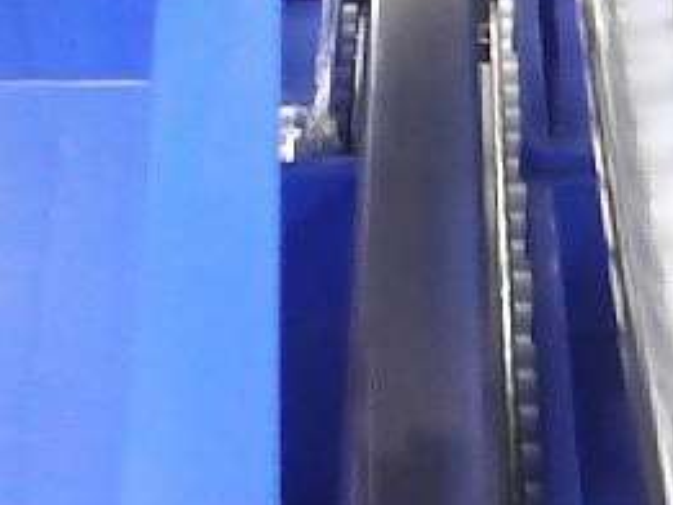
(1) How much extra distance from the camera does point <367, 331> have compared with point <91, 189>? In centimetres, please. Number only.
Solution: 6.7
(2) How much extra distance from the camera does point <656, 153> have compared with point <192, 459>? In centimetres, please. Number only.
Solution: 36.9
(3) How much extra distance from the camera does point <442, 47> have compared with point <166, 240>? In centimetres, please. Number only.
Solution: 37.8
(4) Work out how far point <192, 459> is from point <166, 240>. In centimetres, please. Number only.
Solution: 2.7
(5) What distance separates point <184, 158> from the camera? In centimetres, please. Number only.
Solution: 11.4
